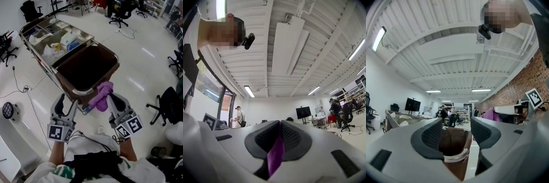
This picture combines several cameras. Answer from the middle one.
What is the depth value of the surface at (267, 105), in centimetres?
372.8cm.

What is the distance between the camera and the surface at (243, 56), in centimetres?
140.8cm.

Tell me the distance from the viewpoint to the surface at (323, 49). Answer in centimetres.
108.8cm.

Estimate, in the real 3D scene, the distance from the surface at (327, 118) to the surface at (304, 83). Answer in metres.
2.808m.

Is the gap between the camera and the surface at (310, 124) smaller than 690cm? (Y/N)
Y.

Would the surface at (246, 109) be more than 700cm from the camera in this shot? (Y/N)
N.

